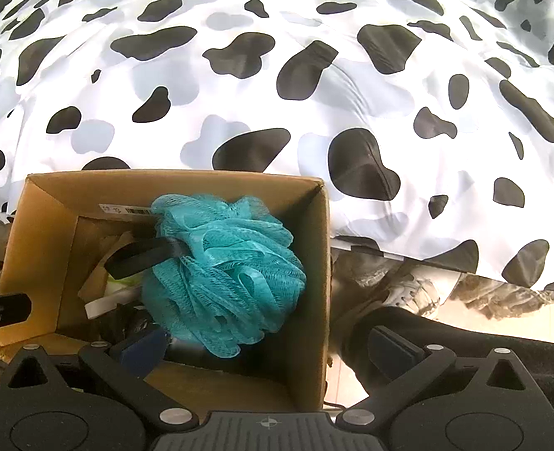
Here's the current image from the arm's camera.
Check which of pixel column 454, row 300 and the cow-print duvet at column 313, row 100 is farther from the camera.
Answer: pixel column 454, row 300
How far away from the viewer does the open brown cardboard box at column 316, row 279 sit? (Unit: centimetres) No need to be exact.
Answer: 19 centimeters
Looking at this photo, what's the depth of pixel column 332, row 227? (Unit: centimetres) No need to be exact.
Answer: 28 centimeters
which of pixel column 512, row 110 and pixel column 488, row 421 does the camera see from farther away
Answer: pixel column 512, row 110
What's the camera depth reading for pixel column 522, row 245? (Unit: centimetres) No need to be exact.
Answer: 26 centimeters
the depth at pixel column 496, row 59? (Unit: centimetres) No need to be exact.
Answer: 30 centimeters
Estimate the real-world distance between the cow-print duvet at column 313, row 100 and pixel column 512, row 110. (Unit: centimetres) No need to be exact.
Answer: 23 centimeters
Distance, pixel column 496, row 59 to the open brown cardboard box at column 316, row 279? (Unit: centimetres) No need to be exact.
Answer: 39 centimeters
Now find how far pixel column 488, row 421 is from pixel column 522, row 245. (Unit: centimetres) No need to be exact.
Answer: 31 centimeters
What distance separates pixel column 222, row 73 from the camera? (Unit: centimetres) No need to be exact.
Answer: 26 centimeters
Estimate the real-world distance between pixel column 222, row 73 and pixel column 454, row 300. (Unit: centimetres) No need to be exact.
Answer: 54 centimeters
